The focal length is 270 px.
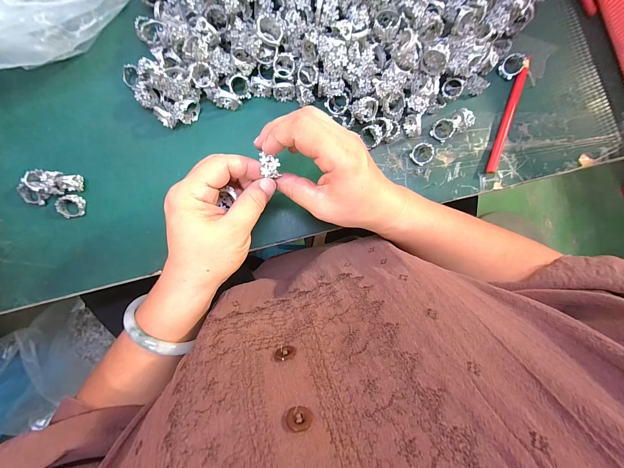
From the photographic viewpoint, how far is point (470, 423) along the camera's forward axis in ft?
0.41

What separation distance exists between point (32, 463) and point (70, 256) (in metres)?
0.17

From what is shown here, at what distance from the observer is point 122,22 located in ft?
0.94

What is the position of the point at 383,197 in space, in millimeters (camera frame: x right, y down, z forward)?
(57, -29, 219)

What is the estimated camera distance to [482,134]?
31.1cm

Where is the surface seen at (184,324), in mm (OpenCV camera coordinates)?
(-98, 70, 212)

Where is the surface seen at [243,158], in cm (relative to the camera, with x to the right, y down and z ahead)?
(-5.2, -5.8, 20.9)

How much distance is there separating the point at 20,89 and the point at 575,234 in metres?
1.65

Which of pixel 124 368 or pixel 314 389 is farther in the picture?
pixel 124 368

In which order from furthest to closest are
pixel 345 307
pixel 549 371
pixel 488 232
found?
pixel 488 232 → pixel 345 307 → pixel 549 371

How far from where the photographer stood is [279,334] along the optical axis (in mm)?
185

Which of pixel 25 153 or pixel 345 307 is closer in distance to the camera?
pixel 345 307

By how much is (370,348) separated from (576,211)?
1.46 metres

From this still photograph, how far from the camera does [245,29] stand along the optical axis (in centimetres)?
26.9

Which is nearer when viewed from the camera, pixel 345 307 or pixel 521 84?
pixel 345 307

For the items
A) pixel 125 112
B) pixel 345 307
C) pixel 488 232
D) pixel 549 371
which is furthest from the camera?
pixel 125 112

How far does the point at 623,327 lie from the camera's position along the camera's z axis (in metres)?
0.15

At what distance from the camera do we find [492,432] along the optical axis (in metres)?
0.12

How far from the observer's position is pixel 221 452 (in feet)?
0.43

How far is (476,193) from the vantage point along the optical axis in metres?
0.31

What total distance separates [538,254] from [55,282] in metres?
0.47

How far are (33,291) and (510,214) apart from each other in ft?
4.07

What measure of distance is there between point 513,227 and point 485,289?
102.4 centimetres
